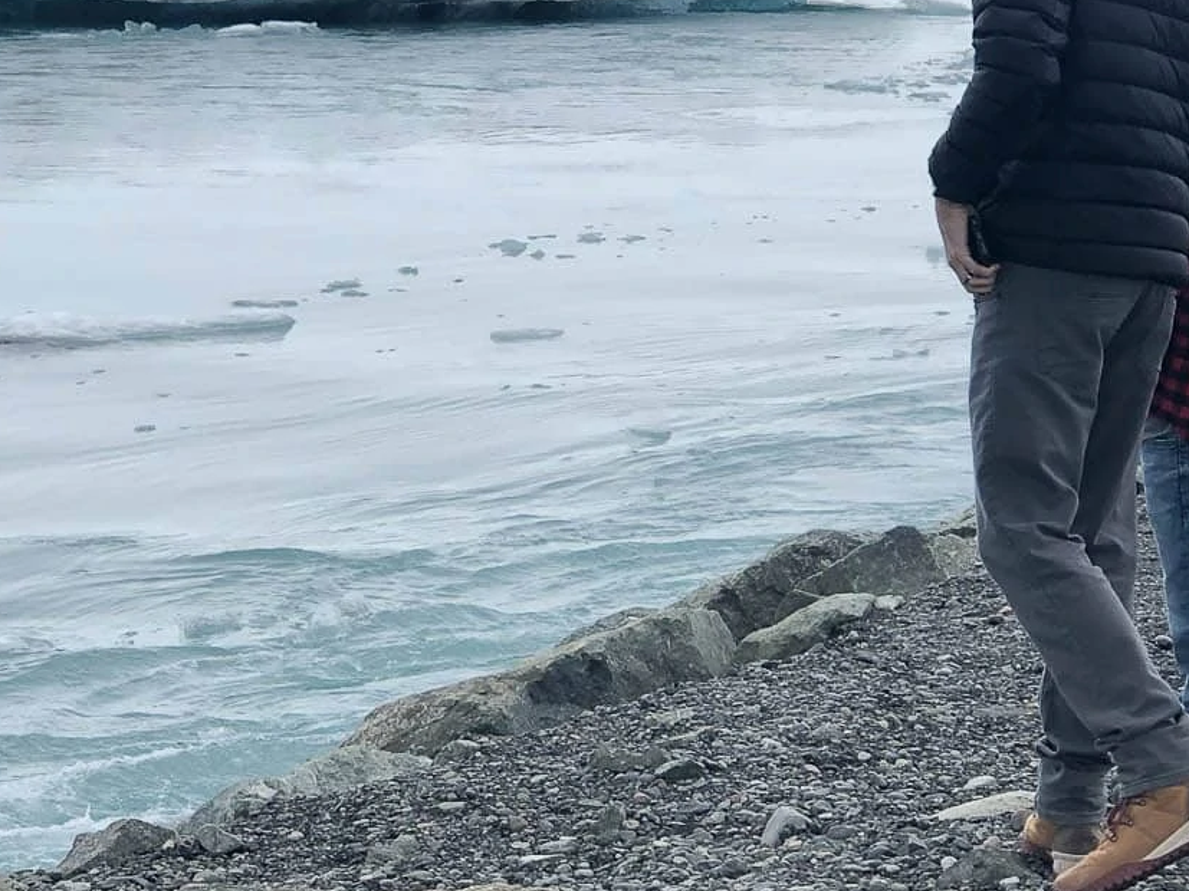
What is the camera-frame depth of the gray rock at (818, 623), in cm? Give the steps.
Opposite edges: (738, 664), (890, 594)
Actual span across the line of sight ≈ 36.4 cm
Apparent span = sqrt((890 - 738)^2 + (664 - 594)^2) = 167 px
Focal length ≈ 2720 px
Depth = focal length * actual span / apparent span = 2720 * 36.4 / 167 = 592.9 cm
